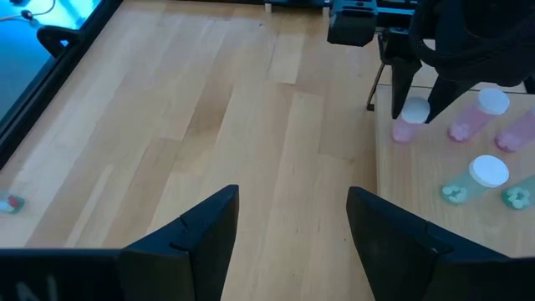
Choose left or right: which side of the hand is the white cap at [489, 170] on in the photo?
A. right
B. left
A.
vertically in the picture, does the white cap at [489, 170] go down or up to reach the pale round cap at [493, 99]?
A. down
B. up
B.
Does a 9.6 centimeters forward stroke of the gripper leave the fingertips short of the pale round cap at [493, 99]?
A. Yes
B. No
A.
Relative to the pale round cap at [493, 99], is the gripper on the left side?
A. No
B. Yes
B.
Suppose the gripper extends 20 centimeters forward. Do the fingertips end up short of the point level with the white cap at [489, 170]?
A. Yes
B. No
B.
